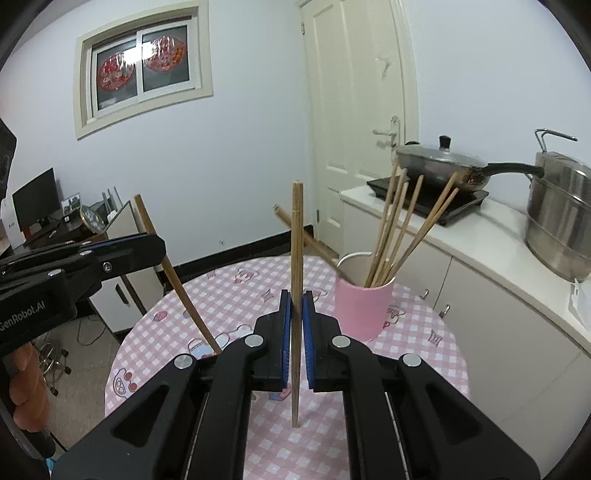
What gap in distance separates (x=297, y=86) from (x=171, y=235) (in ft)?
4.68

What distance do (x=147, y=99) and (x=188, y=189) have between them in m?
0.73

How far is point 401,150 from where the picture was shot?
56.3 centimetres

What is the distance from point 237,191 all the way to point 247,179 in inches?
4.43

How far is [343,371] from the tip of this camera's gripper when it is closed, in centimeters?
6.4

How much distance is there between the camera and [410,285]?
0.50m

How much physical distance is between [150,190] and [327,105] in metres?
1.30

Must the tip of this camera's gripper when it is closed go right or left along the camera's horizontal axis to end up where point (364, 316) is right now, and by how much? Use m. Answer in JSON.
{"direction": "right", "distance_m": 0.087}

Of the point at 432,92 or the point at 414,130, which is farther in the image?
the point at 414,130

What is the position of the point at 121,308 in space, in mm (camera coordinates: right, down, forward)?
(-908, 353, 906)

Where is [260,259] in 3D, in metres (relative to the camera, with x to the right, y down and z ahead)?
(-0.076, 0.042, 0.512)

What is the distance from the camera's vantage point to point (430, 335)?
0.918 feet

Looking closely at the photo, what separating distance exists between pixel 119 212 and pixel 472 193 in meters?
1.55

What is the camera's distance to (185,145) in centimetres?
128.9

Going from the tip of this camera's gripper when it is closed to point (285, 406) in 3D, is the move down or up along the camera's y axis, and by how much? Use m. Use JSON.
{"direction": "down", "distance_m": 0.161}

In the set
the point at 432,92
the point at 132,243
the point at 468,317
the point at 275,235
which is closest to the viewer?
the point at 132,243

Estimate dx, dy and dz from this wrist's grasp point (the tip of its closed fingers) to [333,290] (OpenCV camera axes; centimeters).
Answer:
(6.9, 5.3, 27.0)

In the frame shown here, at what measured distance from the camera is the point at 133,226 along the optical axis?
3.788 feet

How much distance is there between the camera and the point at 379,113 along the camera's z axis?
3.106ft

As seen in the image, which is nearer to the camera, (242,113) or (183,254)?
(242,113)

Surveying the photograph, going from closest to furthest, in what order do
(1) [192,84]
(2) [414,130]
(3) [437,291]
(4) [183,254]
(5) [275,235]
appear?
(3) [437,291]
(2) [414,130]
(1) [192,84]
(4) [183,254]
(5) [275,235]

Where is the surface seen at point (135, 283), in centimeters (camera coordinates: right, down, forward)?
(-86.9, 23.3, 101.7)

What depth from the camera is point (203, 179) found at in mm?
1437

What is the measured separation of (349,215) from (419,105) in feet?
2.02

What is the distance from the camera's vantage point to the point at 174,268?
1.58 metres

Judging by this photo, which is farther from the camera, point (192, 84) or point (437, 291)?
point (192, 84)

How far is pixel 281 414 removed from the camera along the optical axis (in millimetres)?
212
